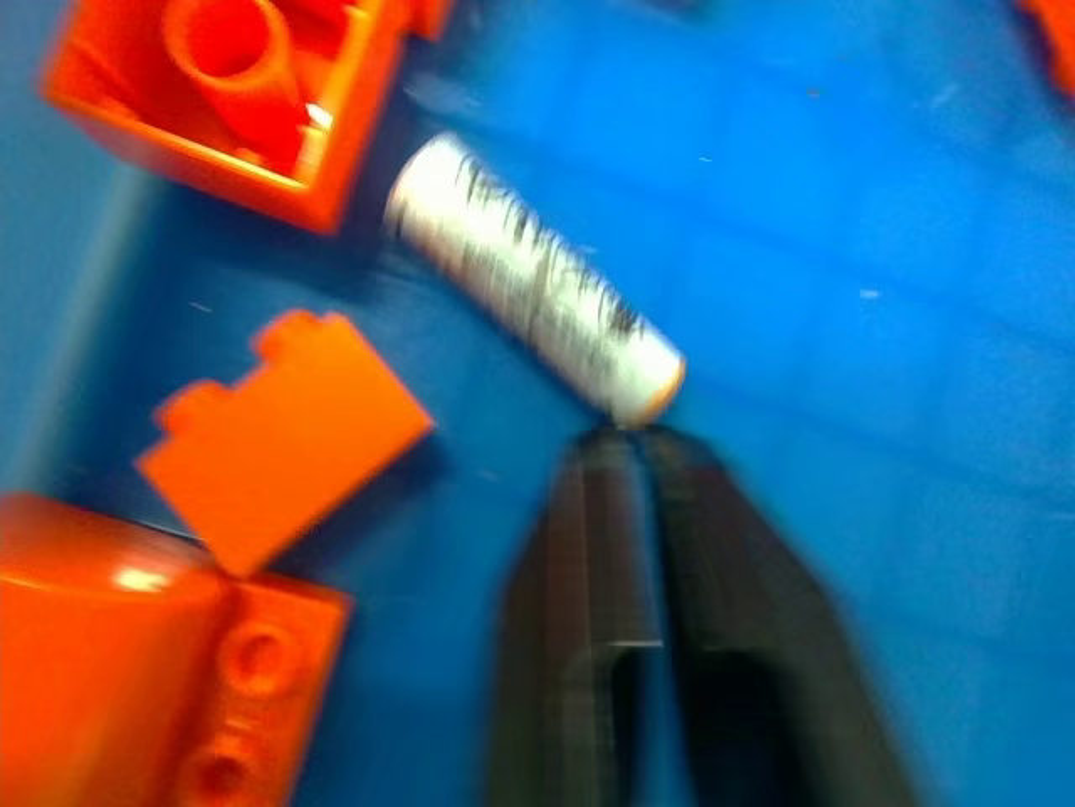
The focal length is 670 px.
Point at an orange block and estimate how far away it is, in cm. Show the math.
Position in the image: (256, 458)
Edges: (178, 512), (375, 355)
Span in the image = sqrt((375 - 178)**2 + (512 - 355)**2) = 252 px
True span ~ 3.1 cm
Depth = focal length * true span / span in the image = 670 * 3.1 / 252 = 8.2 cm
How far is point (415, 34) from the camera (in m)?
0.10
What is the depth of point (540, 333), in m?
0.10
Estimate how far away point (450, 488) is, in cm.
9.9
